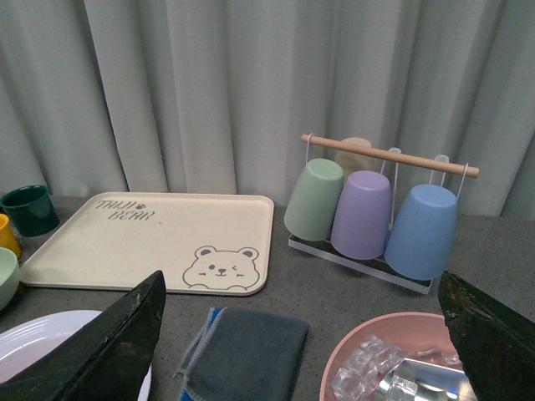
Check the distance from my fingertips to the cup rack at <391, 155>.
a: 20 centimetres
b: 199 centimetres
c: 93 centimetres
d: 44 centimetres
d
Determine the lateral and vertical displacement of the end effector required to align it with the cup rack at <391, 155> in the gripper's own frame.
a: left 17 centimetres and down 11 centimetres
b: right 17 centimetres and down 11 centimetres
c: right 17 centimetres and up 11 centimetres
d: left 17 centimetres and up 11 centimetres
b
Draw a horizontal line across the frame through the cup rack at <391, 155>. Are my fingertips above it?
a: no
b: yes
a
